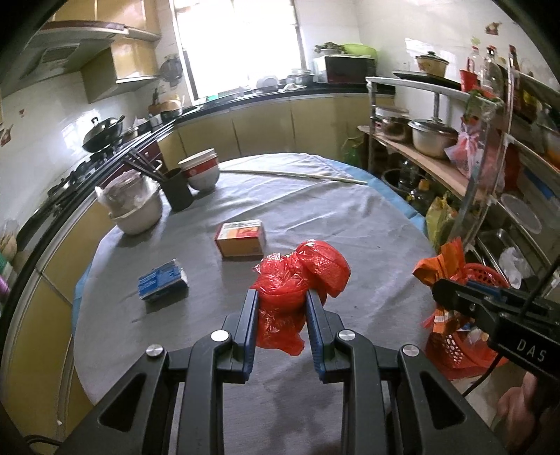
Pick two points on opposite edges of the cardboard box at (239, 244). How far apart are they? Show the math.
Real size ≈ 6.6 cm
Edge pixels: (238, 221), (241, 257)
Size in the image = √((241 - 238)² + (257 - 221)²) = 36 px
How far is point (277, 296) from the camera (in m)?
0.115
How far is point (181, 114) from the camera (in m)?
1.536
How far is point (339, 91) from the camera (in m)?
1.276
